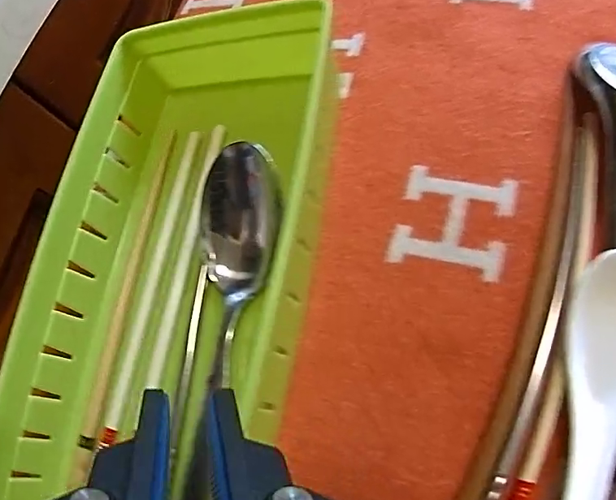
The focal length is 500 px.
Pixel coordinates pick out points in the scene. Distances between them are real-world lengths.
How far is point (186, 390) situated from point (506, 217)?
0.149 metres

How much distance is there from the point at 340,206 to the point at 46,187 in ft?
0.705

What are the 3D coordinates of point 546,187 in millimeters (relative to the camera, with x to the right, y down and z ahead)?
(101, -26, 189)

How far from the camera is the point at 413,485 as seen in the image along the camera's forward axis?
0.535 feet

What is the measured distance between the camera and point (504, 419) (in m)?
0.160

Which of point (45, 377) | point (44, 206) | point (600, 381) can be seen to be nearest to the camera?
point (600, 381)

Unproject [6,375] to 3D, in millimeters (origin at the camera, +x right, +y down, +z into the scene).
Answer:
(-124, 53, 175)

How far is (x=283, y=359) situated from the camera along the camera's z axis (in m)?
0.179

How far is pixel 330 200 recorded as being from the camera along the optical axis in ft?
0.708

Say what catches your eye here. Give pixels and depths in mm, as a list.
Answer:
- green tray [54,333]: 200 mm
- orange cloth [444,57]: 226 mm
- white spoon [607,349]: 151 mm

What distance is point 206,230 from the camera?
200 mm

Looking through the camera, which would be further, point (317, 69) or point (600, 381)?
point (317, 69)

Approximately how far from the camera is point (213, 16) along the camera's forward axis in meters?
0.218

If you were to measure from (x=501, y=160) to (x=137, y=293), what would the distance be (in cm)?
17.7

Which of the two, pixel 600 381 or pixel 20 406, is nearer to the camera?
pixel 600 381

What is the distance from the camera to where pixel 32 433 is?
18.8 centimetres

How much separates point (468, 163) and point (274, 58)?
10.6cm

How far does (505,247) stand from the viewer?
7.34 inches
